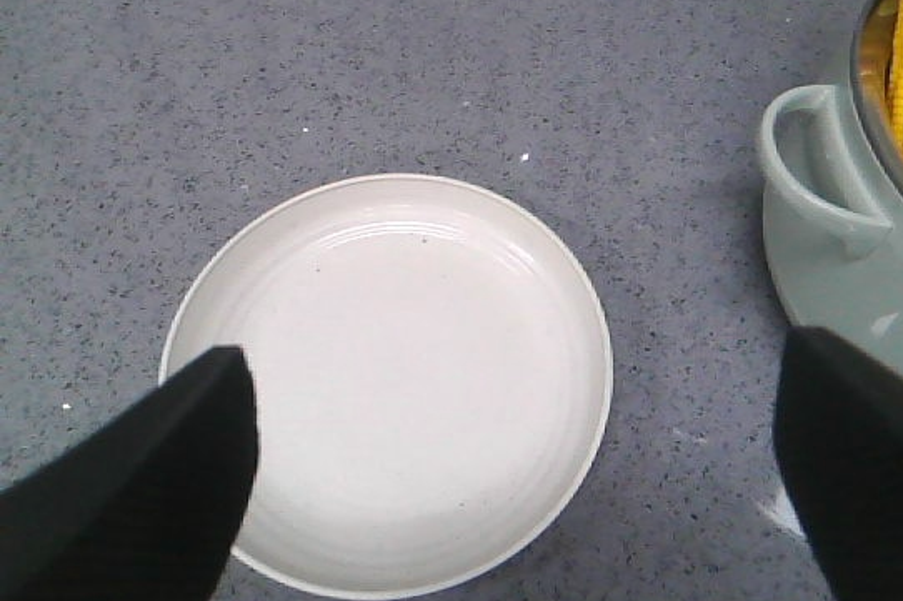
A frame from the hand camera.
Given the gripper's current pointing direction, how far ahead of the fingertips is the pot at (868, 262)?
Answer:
18.3 centimetres
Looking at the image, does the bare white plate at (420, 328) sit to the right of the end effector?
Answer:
nope
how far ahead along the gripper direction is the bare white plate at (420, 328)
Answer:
23.7 centimetres
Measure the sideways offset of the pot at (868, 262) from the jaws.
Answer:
right by 13.9 centimetres
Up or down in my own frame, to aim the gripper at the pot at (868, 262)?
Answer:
down
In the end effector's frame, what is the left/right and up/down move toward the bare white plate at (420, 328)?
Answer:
left by 4.0 centimetres, then down by 13.5 centimetres
